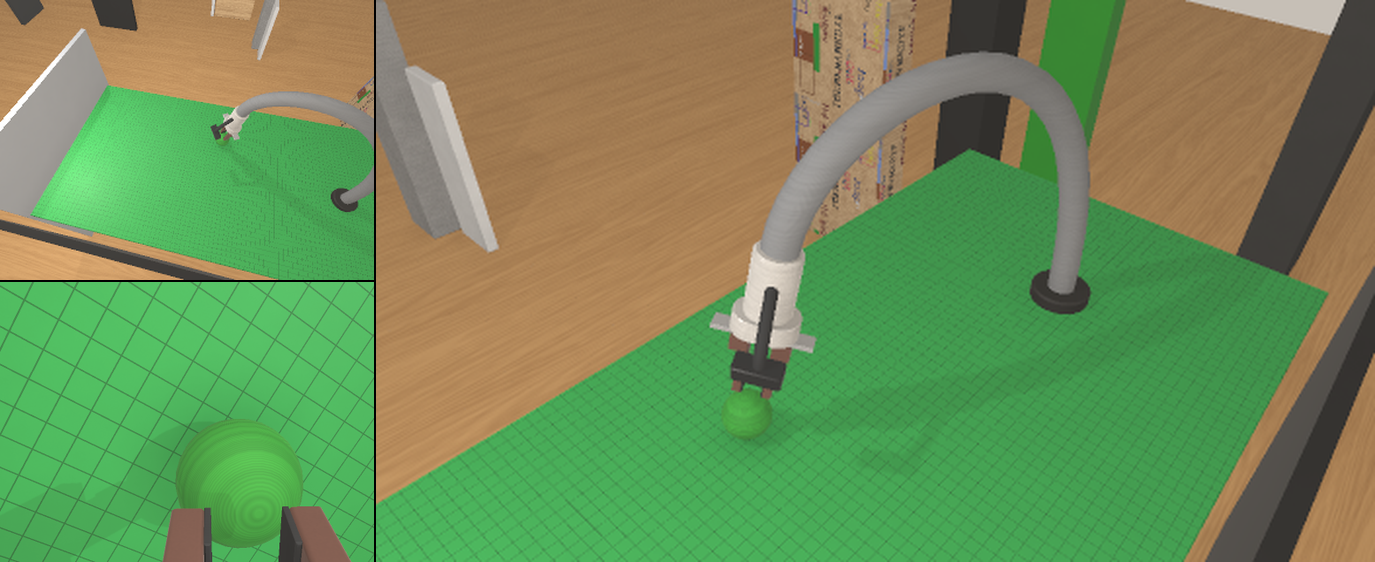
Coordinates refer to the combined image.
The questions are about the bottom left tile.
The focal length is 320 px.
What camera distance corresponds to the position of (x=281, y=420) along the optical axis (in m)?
0.178

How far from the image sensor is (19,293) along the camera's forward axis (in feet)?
0.486

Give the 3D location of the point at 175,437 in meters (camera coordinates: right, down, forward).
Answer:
(-0.006, 0.009, 0.174)

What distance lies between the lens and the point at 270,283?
0.158 metres

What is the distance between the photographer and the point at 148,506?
183 millimetres

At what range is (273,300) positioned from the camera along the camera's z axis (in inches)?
6.32

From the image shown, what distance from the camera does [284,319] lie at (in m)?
0.164

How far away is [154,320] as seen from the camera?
157 millimetres

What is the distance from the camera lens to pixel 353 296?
164 mm

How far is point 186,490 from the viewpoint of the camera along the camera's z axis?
135 millimetres
